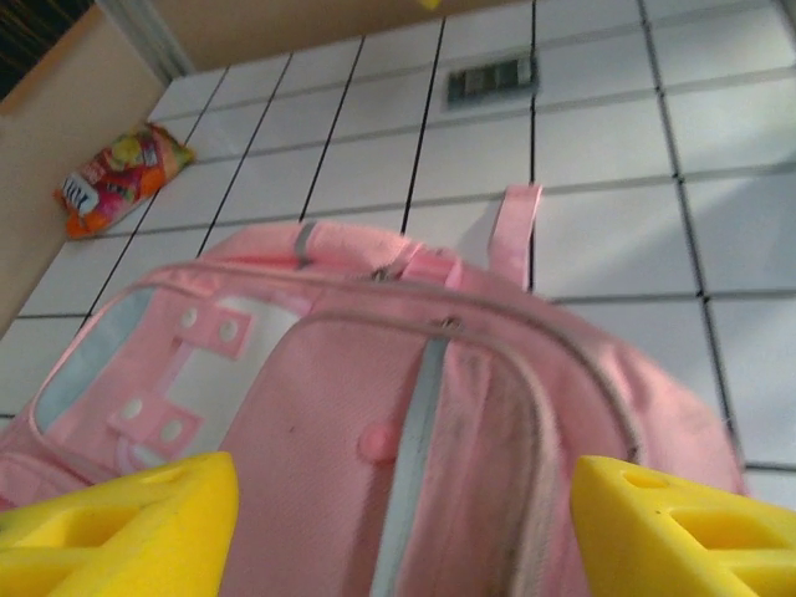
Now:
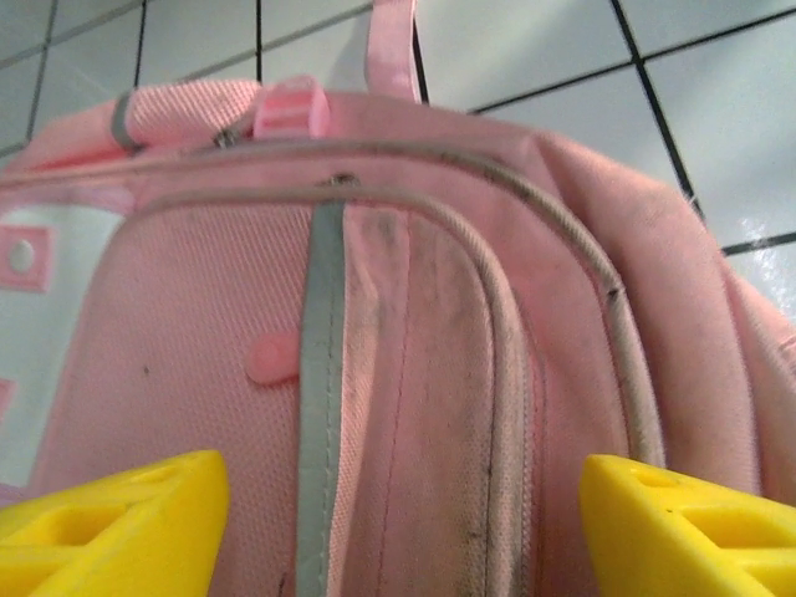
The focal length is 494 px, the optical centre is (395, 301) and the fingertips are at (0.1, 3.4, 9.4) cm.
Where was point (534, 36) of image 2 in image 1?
[623, 256]
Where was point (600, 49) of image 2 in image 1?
[673, 279]
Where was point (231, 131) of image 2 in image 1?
[386, 271]
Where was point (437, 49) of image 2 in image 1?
[547, 246]
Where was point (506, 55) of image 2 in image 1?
[600, 265]
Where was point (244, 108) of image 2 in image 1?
[395, 256]
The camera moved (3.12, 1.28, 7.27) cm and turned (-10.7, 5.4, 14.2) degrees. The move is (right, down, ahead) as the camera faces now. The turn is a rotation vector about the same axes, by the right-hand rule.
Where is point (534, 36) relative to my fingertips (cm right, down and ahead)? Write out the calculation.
Match in image 1: (623, 256)
Lens distortion: small
Without the rotation = (623, 256) rotated by (10.7, -5.4, -14.2) degrees = (549, 114)
Parallax in y = 114 - 36 = 78 px
Pixels from centre = 114 - 301 = -187 px
Depth = (focal length * move down - pixels from centre * move ahead) / parallax = (494 * 1.28 - (-187) * 7.27) / 78 = (632.32 - (-1359.49)) / 78 = 1991.81 / 78 = 25.5 cm
Right of the camera = (x - centre x) * depth / focal length = (534 - 395) * 25.5 / 494 = 7.2 cm
Down from the camera = (y - centre y) * depth / focal length = (36 - 301) * 25.5 / 494 = -13.7 cm
From the fingertips = (right, down, depth) - fingertips = (7.2, -13.7, 25.5) - (0.1, 3.4, 9.4) = (7.1, -17.1, 16.1) cm
Between the fingers? no
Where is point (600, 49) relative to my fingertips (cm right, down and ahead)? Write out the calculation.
Match in image 1: (673, 279)
Lens distortion: small
Without the rotation = (673, 279) rotated by (10.7, -5.4, -14.2) degrees = (599, 127)
Parallax in y = 127 - 49 = 78 px
Pixels from centre = 127 - 301 = -174 px
Depth = (focal length * move down - pixels from centre * move ahead) / parallax = (494 * 1.28 - (-174) * 7.27) / 78 = (632.32 - (-1264.98)) / 78 = 1897.3 / 78 = 24.3 cm
Right of the camera: about 10.2 cm
Down from the camera: about -12.6 cm
From the fingertips = (right, down, depth) - fingertips = (10.2, -12.6, 24.3) - (0.1, 3.4, 9.4) = (10.1, -16.0, 14.9) cm
Between the fingers? no
